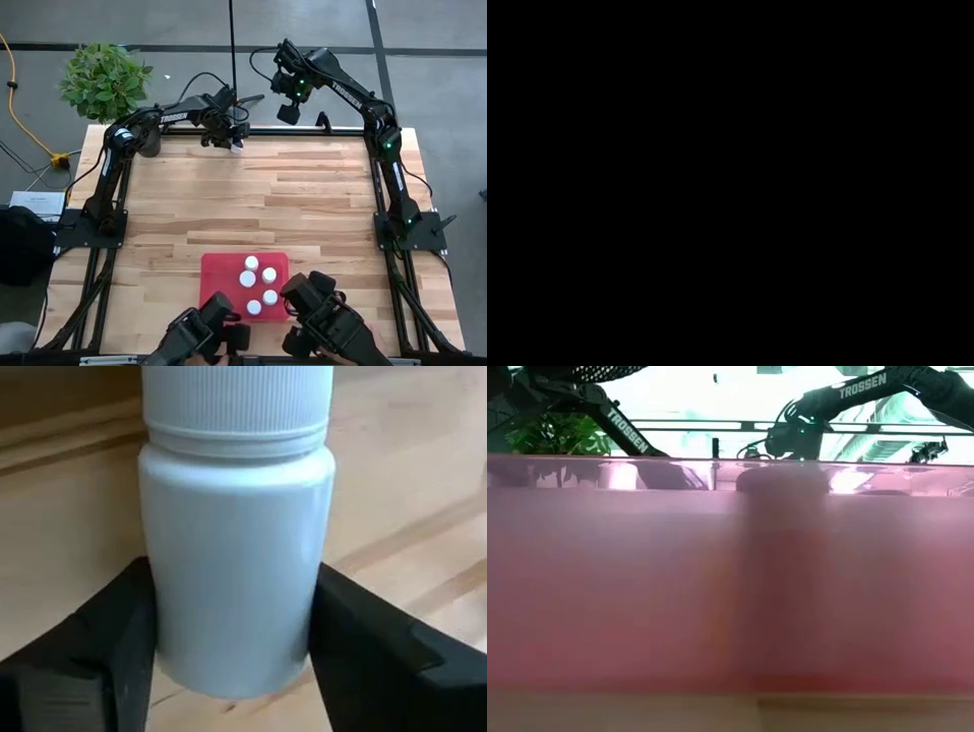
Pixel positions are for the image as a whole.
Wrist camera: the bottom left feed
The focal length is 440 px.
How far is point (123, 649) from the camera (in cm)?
6.9
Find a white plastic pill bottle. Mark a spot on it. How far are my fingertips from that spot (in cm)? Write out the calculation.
Where the fingertips would meet: pixel (237, 586), depth ≈ 11.0 cm
White plastic pill bottle: pixel (235, 511), depth ≈ 7.7 cm
Forward = object depth - fingertip depth = 7.7 - 11.0 = -3.3 cm
Right of the fingertips ≈ -0.4 cm
Down from the fingertips ≈ -1.9 cm
Total distance = √(forward² + right² + down²) = √((-3.3)² + (-0.4)² + (-1.9)²) = 3.8 cm
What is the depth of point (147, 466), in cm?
8.2
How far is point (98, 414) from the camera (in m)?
0.097
